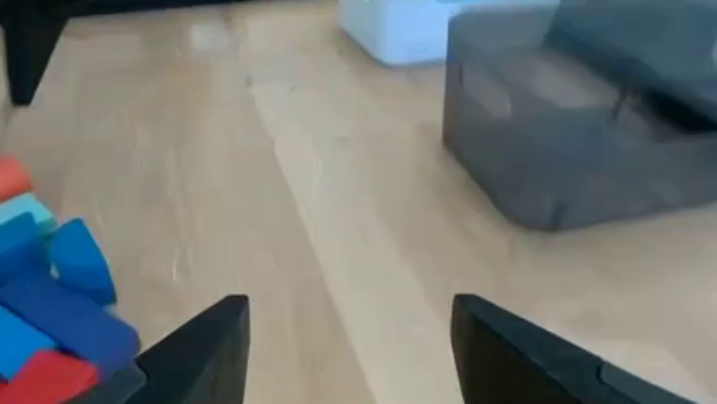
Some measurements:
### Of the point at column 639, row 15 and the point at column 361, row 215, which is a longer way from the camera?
the point at column 639, row 15

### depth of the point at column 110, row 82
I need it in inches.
roughly 17.3 inches

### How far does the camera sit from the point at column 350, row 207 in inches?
roughly 13.0 inches

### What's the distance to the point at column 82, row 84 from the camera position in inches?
roughly 17.1 inches

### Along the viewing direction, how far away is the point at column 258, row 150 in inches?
roughly 14.7 inches

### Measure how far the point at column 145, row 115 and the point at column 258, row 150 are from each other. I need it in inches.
roughly 4.1 inches

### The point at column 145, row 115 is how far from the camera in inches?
roughly 15.8 inches

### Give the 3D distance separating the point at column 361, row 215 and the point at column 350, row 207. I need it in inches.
roughly 0.4 inches

